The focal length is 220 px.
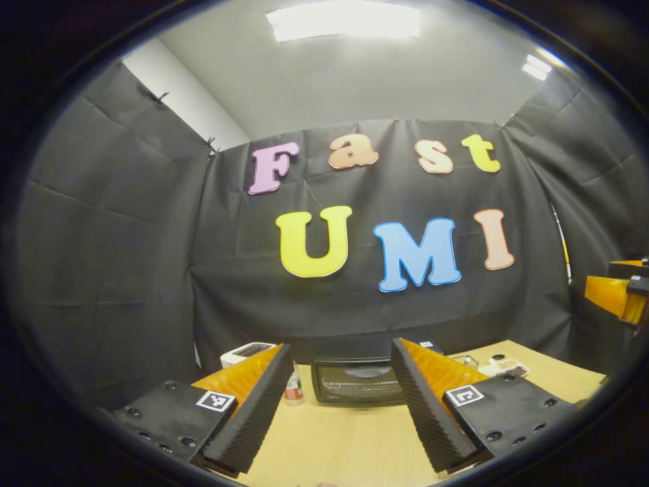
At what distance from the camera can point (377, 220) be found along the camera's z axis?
3.048 ft

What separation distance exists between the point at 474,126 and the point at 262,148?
140.0cm

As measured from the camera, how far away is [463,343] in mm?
713

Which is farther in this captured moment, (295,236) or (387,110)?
(387,110)

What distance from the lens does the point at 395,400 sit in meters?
0.439

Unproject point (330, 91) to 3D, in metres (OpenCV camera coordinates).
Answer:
(0.034, -1.774, 1.699)

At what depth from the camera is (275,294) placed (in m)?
0.915

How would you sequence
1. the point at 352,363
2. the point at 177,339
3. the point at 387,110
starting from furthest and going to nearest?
1. the point at 387,110
2. the point at 177,339
3. the point at 352,363

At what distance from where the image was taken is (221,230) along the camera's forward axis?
1.033m

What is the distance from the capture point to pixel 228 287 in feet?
3.118

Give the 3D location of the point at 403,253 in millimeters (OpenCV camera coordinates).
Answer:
(333, 49, 864)

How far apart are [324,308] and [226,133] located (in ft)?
7.177

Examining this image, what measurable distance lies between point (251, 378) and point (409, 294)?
32.89 inches

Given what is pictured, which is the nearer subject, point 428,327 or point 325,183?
point 428,327

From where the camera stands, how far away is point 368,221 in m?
0.937

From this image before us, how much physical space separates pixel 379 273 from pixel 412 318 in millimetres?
259

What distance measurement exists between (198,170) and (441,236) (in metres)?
1.417

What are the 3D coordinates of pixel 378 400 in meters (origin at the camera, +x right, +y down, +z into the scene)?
(0.149, 0.514, 0.450)

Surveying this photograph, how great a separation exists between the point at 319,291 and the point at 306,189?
56.1 centimetres

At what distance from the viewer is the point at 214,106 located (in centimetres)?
169.5

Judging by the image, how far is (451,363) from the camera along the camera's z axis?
0.090 m

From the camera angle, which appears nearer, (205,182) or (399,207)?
(399,207)

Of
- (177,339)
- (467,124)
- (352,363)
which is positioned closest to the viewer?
(352,363)
